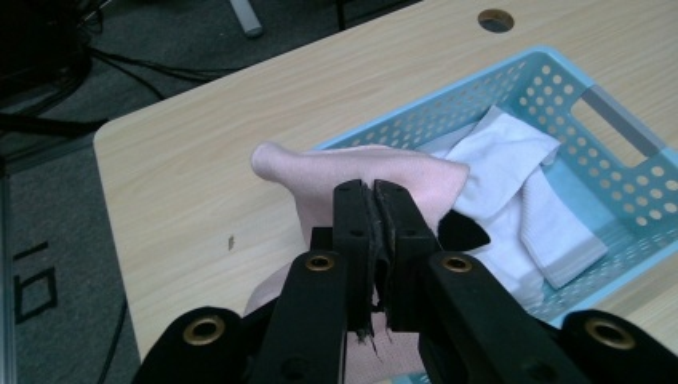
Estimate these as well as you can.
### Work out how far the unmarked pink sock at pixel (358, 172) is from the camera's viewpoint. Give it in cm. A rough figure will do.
14

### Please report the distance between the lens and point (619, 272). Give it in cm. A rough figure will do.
26

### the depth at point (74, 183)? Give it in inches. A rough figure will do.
46

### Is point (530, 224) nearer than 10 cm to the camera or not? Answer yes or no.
no

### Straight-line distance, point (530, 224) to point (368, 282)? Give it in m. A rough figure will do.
0.31

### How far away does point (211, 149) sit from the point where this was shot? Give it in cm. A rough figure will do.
41

